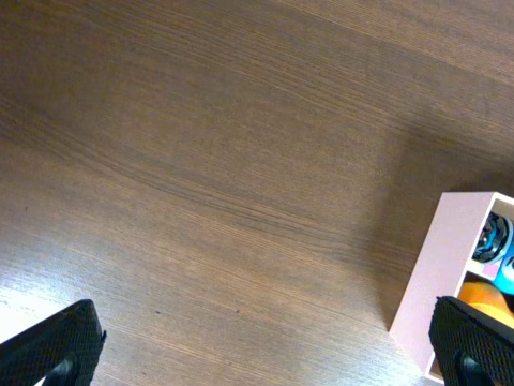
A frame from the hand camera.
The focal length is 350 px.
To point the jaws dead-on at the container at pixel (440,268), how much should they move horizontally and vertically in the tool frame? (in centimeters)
18.0 centimetres to the right, 15.9 centimetres down.
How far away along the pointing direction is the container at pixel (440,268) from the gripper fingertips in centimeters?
22.3 centimetres.
